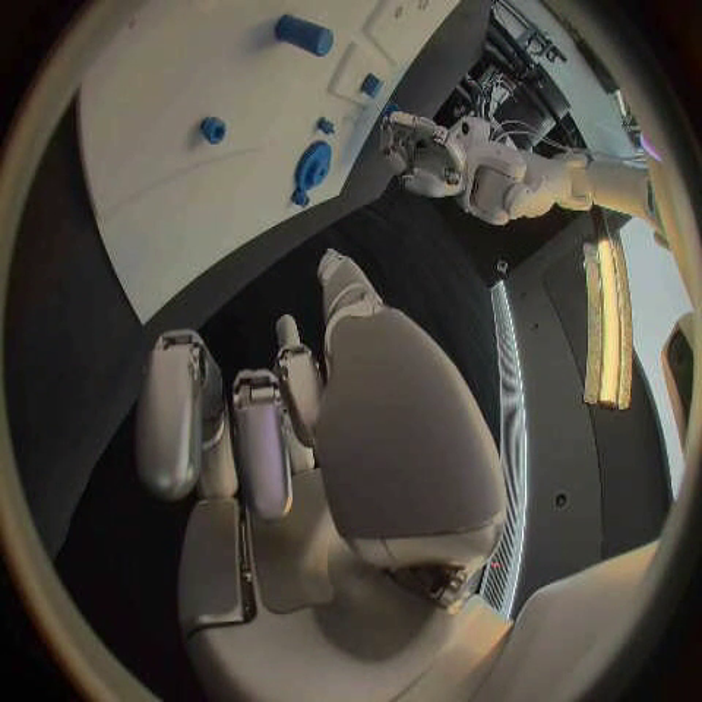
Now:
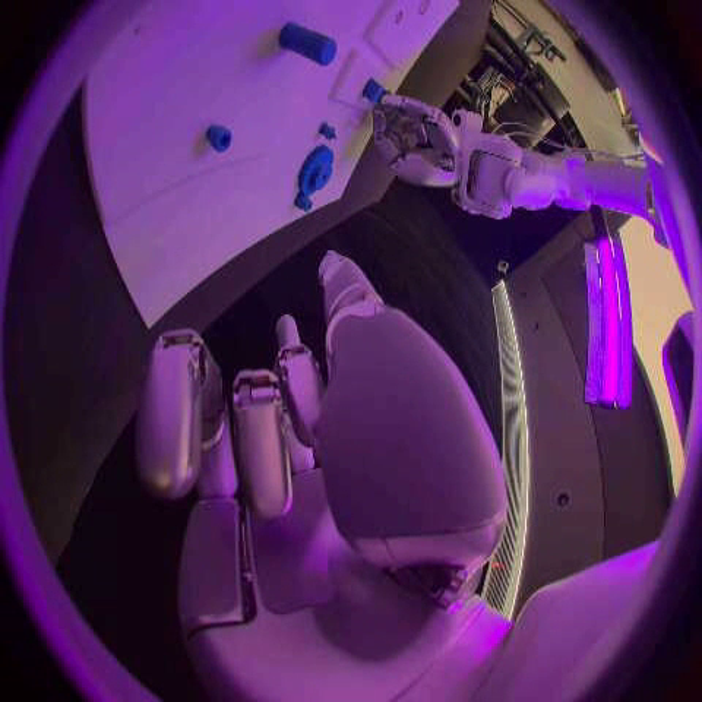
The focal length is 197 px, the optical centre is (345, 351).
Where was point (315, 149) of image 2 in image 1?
[312, 145]
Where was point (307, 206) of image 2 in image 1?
[305, 203]
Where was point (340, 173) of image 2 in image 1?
[338, 169]
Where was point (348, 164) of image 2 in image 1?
[347, 161]
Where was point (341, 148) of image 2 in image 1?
[339, 144]
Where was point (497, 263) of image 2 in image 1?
[497, 263]
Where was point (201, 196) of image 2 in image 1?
[195, 191]
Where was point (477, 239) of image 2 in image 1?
[476, 238]
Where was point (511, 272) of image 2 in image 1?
[510, 272]
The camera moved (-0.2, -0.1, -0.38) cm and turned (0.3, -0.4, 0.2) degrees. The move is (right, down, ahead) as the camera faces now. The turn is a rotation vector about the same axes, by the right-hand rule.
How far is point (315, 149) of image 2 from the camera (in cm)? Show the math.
Same point in image 1: (312, 145)
Lens distortion: too large to triangulate
Depth by eye: about 19.4 cm
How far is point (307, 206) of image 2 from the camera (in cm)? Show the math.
Same point in image 1: (305, 203)
Lens distortion: too large to triangulate
Depth by eye: about 25.2 cm
